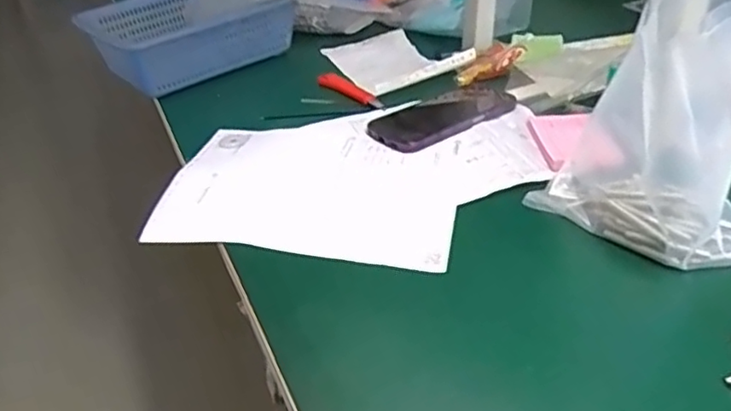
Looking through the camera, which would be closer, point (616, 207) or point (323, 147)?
point (616, 207)

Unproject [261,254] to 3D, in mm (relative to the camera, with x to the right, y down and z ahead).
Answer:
(-92, 43, 535)

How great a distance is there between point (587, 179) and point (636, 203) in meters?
0.08

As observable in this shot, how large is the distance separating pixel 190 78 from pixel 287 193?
0.34m

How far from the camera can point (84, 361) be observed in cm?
207.8

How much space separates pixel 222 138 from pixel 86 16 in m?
0.37

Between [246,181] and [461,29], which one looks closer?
[246,181]

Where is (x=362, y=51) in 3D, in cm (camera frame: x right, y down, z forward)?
(-0.8, -24.5, 97.6)

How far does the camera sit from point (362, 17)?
1.06 metres

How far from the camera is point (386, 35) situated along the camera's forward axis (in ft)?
3.26

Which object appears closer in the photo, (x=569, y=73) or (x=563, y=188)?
(x=563, y=188)

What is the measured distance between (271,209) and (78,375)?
1.76 meters

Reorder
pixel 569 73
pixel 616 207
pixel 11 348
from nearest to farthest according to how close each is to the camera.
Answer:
1. pixel 616 207
2. pixel 569 73
3. pixel 11 348

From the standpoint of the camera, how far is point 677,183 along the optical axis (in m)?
0.52

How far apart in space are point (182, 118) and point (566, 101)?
542 millimetres

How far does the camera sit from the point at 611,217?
0.55m

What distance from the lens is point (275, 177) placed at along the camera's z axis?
65.4 centimetres

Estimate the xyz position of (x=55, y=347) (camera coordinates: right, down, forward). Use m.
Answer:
(-1.058, 0.486, 2.001)

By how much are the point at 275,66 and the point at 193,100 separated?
0.470ft

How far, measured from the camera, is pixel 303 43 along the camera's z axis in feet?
3.31

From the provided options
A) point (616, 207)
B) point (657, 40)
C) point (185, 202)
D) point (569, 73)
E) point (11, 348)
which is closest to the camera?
point (657, 40)

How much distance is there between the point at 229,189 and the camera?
65.3cm

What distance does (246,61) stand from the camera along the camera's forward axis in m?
0.92
